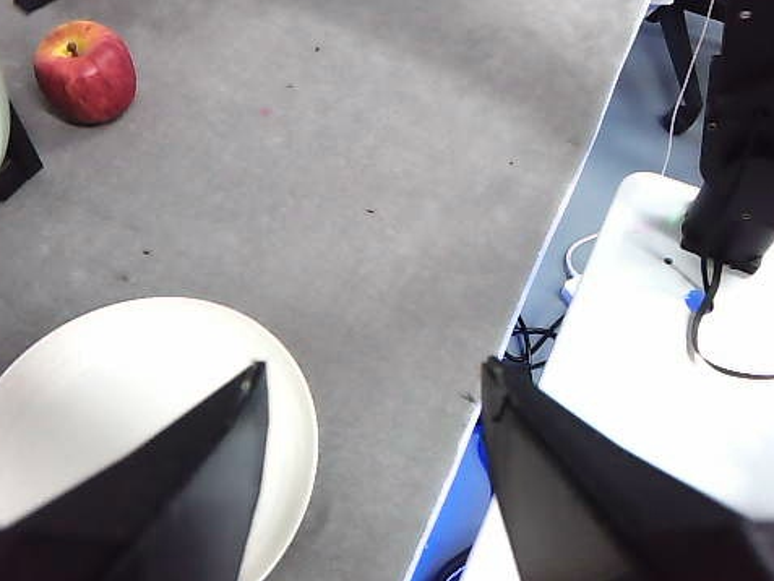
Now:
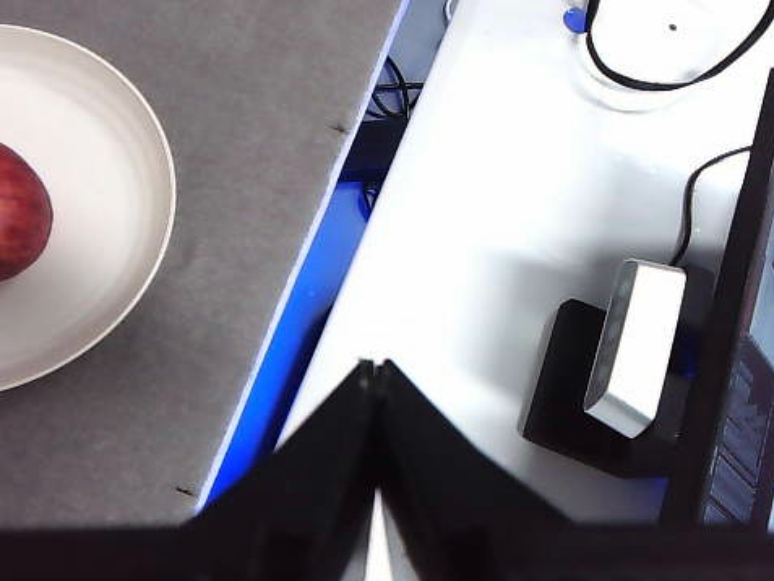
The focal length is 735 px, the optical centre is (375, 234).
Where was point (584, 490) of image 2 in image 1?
out of view
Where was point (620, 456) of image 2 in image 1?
out of view
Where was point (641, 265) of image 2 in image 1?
out of view
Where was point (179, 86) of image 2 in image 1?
[326, 353]
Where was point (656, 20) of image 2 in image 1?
out of view
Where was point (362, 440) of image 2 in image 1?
on the gripper
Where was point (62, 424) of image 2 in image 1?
out of view
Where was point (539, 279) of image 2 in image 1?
hidden
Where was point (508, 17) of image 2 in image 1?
[630, 295]
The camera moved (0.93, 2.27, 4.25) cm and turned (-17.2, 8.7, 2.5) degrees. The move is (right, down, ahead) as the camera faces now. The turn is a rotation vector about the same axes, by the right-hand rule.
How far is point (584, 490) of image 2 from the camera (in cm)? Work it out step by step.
Same point in image 1: out of view, so can't triangulate
Estimated depth ≈ 41.3 cm
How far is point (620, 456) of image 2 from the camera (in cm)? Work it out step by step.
Same point in image 1: out of view, so can't triangulate
Estimated depth ≈ 41.4 cm
